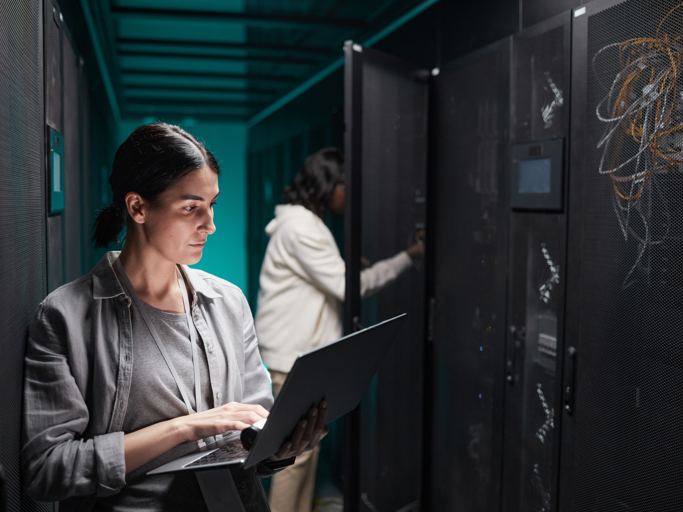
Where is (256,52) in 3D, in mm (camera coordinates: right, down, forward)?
(-572, -1361, 3645)

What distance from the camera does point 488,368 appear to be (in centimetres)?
210

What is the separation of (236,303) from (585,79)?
1177 millimetres

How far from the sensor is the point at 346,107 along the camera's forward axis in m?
1.98

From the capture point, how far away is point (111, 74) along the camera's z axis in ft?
13.7

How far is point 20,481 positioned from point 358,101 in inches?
60.2

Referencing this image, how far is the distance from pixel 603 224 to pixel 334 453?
2274 millimetres

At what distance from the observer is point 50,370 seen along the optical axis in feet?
3.27

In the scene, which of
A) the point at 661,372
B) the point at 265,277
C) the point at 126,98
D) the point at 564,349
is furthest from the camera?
the point at 126,98

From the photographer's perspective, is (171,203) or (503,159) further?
(503,159)

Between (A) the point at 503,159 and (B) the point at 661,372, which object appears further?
(A) the point at 503,159

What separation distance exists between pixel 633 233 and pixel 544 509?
981mm

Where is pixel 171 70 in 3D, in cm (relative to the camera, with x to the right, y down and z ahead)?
(-130, -143, 417)

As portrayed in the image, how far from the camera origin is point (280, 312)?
2483 millimetres

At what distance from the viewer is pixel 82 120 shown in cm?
248

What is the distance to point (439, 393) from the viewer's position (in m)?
2.43

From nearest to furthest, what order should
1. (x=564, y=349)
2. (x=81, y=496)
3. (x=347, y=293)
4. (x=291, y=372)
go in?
1. (x=291, y=372)
2. (x=81, y=496)
3. (x=564, y=349)
4. (x=347, y=293)

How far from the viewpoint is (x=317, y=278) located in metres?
2.41

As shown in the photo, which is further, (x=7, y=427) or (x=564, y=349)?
(x=564, y=349)

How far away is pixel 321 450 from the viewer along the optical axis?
3.49 meters

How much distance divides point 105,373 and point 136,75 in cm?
394

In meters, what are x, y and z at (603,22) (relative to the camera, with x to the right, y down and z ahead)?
(0.73, -0.65, 1.52)

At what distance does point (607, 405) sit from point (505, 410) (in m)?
0.52
